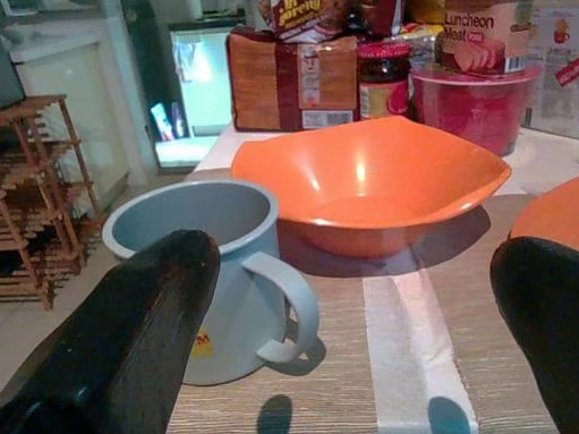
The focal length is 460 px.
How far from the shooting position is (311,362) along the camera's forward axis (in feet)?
0.802

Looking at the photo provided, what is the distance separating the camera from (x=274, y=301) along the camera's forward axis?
8.97 inches

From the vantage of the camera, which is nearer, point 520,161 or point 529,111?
point 520,161

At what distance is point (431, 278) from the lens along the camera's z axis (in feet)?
0.970

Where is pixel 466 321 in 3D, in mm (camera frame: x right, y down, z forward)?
(101, 60, 258)

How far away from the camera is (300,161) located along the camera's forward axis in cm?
38.9

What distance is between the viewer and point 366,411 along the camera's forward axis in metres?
0.214

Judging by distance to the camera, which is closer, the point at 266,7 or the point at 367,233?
the point at 367,233

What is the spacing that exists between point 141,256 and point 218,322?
13.5 cm

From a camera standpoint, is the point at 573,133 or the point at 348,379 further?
the point at 573,133

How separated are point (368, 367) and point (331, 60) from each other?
0.398 metres

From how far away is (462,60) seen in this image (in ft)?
1.480

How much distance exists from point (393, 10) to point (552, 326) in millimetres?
508

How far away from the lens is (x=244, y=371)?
0.768 ft

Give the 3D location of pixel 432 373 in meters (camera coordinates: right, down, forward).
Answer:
(0.072, 0.079, 0.229)

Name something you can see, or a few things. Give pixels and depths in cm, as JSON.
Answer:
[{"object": "grey mug", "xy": [235, 313], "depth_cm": 21.5}]

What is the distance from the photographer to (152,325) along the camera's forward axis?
0.071 metres
